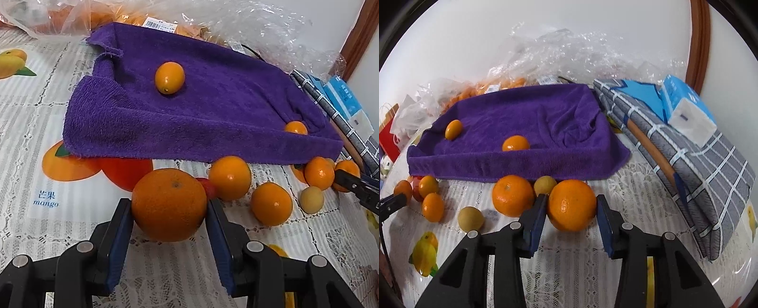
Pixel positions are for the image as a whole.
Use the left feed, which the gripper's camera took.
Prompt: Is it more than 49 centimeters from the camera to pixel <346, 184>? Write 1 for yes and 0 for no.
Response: 0

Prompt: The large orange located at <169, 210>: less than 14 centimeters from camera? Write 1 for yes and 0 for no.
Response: 1

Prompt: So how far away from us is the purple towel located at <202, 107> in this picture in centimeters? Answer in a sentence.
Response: Along the camera's viewing axis, the purple towel located at <202, 107> is 23.9 centimeters out.

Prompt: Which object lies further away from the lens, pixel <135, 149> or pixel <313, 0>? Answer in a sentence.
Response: Out of pixel <135, 149> and pixel <313, 0>, the one further from the camera is pixel <313, 0>.

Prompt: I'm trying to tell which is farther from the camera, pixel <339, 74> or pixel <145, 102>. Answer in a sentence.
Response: Of pixel <339, 74> and pixel <145, 102>, the more remote from the camera is pixel <339, 74>.

